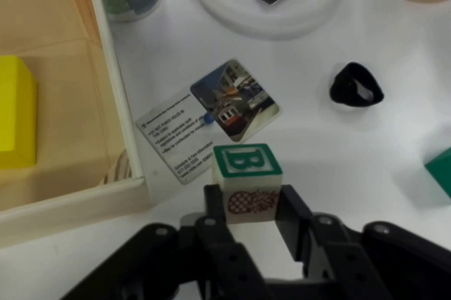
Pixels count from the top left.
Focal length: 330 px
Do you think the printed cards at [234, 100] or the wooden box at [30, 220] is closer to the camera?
Looks like the wooden box.
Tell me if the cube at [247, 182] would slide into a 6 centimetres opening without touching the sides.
yep
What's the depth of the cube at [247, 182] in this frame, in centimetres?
That's 15.6 centimetres.
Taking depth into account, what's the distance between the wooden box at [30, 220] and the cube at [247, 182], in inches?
My estimate is 4.0 inches.
